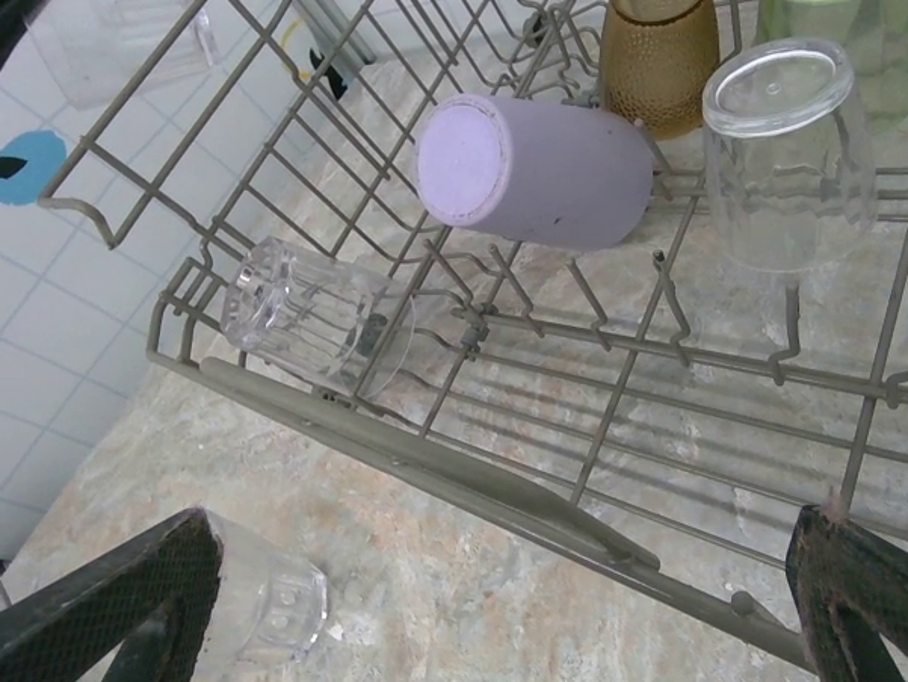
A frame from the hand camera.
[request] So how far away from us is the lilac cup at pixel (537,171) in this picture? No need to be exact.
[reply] Roughly 273mm.
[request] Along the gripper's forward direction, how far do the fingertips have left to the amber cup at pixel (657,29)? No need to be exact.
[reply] Looks like 270mm.
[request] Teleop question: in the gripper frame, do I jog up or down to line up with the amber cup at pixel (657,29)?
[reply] It's up in the gripper's frame.
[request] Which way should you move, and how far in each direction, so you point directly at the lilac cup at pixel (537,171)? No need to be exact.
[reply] Jog 17mm to the right and 17mm up.
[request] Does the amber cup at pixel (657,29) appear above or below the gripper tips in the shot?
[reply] The amber cup at pixel (657,29) appears above the gripper tips in the shot.
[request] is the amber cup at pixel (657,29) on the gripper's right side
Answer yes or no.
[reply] Yes
